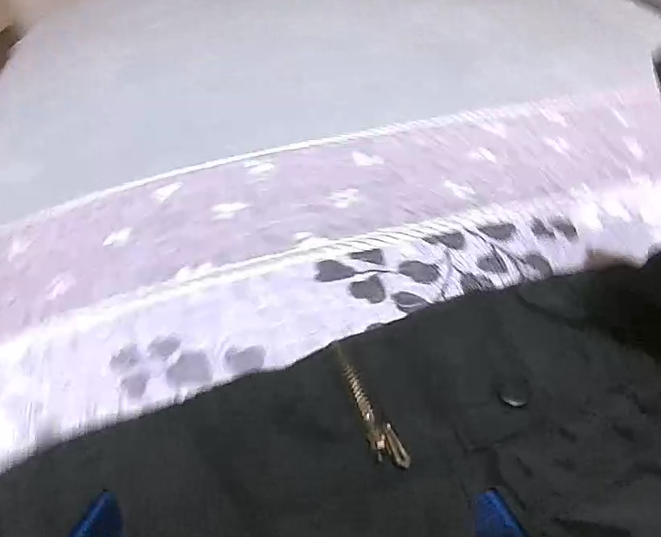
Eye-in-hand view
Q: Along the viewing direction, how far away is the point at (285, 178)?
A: around 41.4 cm
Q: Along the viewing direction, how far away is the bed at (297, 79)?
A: around 55.5 cm
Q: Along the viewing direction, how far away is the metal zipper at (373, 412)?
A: around 22.0 cm
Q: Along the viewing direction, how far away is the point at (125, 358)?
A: around 28.8 cm
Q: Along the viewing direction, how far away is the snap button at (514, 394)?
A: around 22.7 cm
